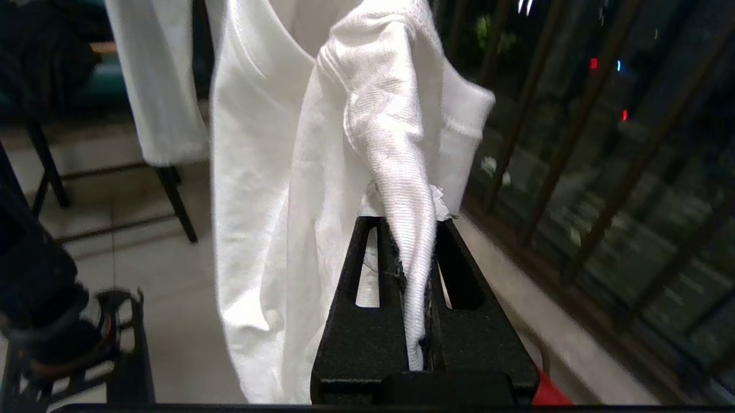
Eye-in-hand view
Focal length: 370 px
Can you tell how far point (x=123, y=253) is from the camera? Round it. about 129 centimetres
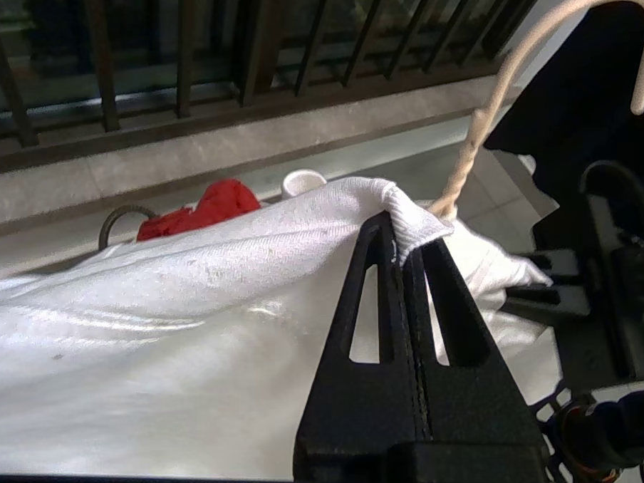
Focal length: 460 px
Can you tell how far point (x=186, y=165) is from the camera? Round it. about 94 centimetres
